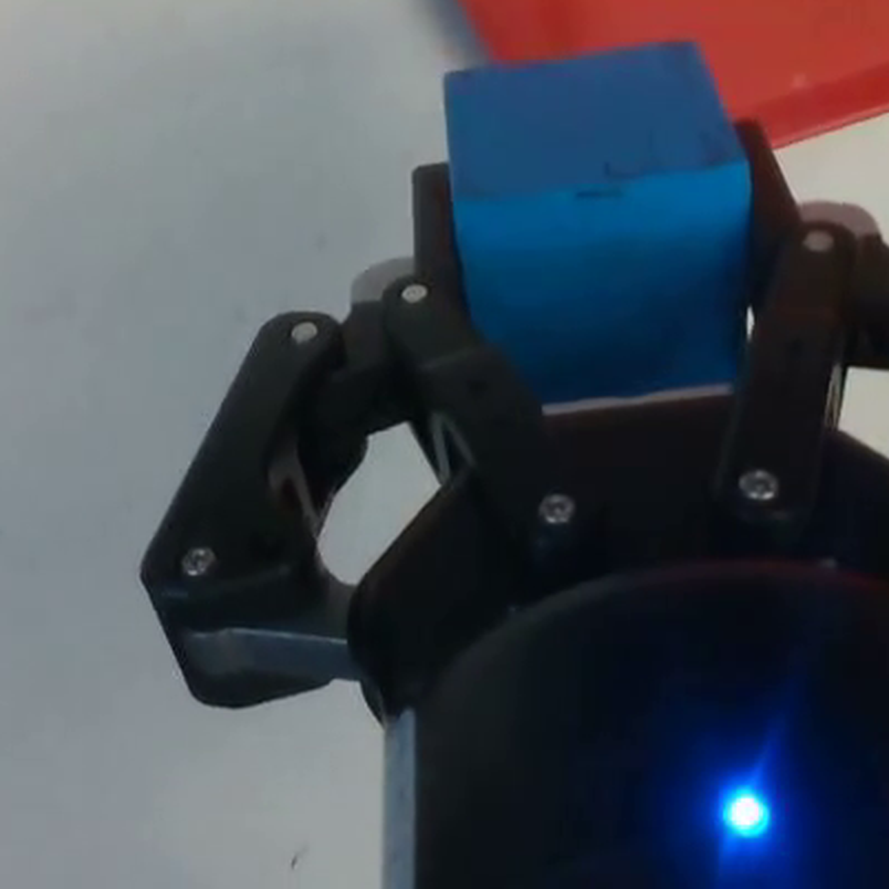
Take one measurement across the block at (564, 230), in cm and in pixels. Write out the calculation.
True size ≈ 4.1 cm
Endpoints: (456, 244), (748, 208)
Size in the image = √((748 - 456)² + (244 - 208)²) = 294 px
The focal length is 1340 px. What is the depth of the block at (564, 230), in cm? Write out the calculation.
Depth = focal length × true size / size in the image = 1340 × 4.1 / 294 = 18.7 cm
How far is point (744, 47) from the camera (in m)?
0.405
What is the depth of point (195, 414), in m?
0.475
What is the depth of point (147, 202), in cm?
42.6
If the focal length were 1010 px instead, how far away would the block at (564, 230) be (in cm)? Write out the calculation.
Depth = focal length × true size / size in the image = 1010 × 4.1 / 294 = 14.1 cm
